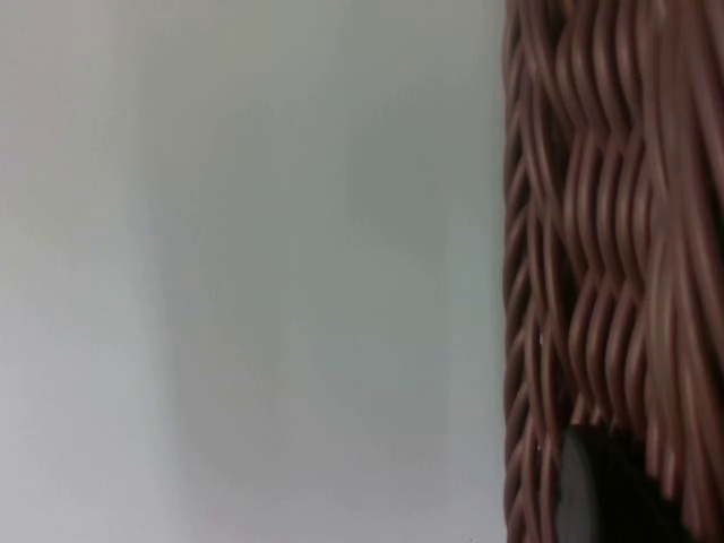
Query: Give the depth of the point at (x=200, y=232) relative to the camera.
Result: about 9.4 inches
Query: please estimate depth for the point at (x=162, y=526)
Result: about 9.8 inches
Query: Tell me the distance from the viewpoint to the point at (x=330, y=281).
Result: about 10.0 inches
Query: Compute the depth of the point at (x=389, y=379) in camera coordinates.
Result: about 10.5 inches
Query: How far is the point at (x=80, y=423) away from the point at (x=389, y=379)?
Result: about 4.3 inches
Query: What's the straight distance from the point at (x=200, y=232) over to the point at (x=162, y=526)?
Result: about 4.2 inches
